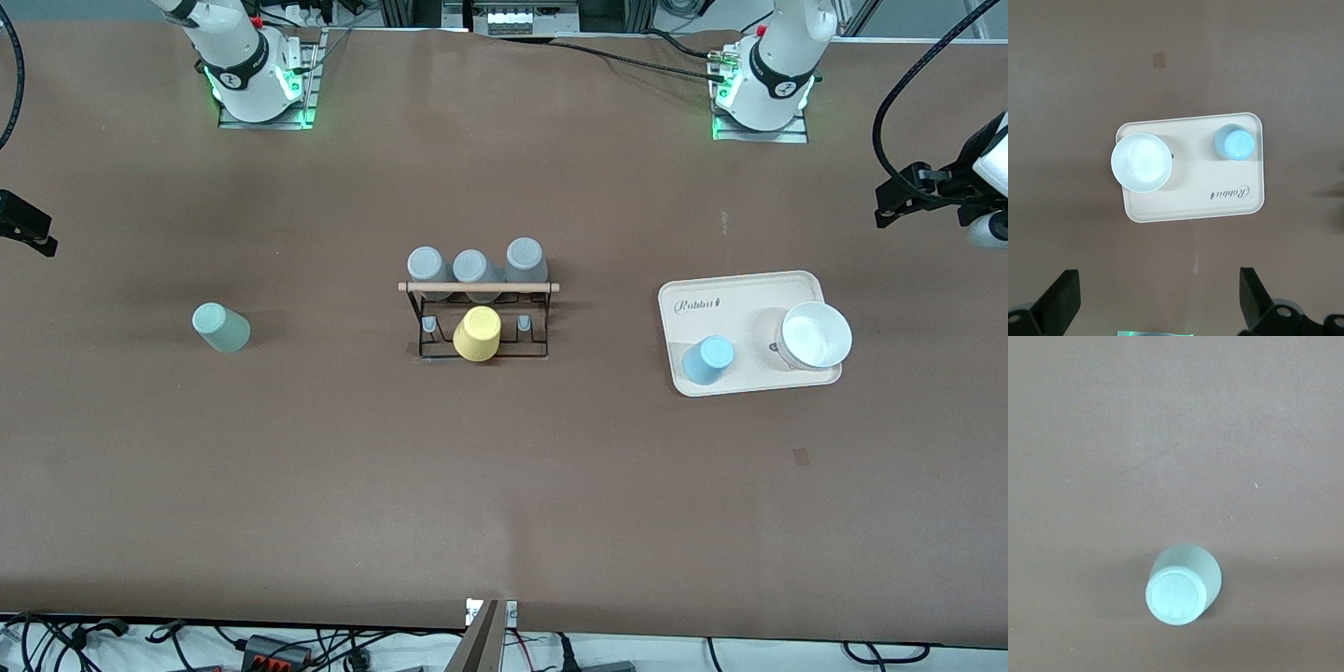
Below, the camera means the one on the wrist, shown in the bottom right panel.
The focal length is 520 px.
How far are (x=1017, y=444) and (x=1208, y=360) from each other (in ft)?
0.719

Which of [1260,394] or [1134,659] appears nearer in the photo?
[1260,394]

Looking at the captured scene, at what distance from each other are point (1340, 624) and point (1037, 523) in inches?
13.59

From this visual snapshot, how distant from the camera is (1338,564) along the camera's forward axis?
1.760ft

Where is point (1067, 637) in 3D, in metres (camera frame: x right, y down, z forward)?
(-0.118, 0.148, 0.584)

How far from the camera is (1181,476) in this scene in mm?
554

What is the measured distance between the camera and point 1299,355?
52.9 cm

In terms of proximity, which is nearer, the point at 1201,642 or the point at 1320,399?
the point at 1320,399

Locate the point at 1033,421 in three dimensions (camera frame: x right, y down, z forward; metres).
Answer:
(-0.146, -0.085, 0.573)

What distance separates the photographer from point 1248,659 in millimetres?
557

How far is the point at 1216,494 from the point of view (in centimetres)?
55.0

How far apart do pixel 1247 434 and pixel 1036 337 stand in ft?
0.781

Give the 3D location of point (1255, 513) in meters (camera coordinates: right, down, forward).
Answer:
(0.085, 0.011, 0.546)

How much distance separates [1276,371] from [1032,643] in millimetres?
395

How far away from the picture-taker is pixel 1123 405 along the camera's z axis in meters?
0.558

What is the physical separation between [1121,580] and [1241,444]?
19.5 centimetres

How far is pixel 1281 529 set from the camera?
543 mm

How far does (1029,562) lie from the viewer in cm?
58.4

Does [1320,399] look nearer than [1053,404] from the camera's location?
Yes

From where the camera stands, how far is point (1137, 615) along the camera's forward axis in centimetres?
57.1

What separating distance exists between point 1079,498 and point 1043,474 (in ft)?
0.148
